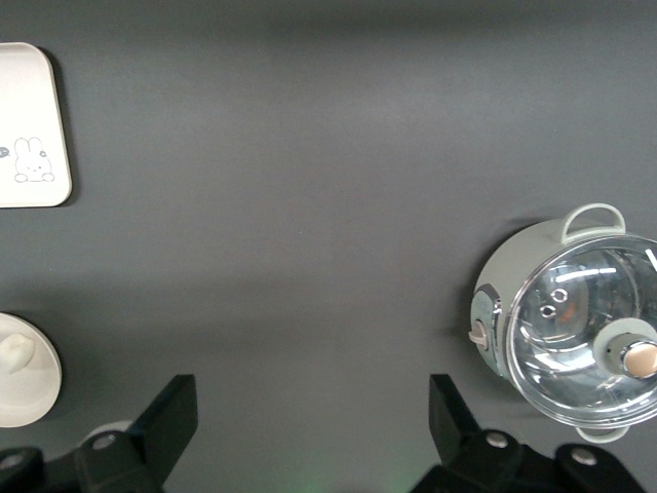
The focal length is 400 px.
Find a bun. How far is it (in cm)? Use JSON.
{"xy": [18, 351], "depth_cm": 59.7}
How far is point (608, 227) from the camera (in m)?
0.466
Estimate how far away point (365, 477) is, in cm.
66.2
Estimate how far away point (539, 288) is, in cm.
47.3
